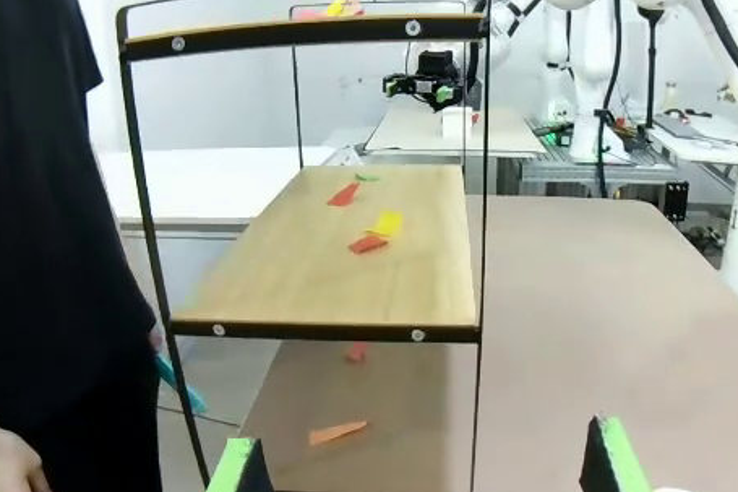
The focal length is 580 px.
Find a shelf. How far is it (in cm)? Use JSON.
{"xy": [333, 275], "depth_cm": 42.1}
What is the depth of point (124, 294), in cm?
67.8
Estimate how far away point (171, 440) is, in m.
1.70
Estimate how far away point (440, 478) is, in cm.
45.4
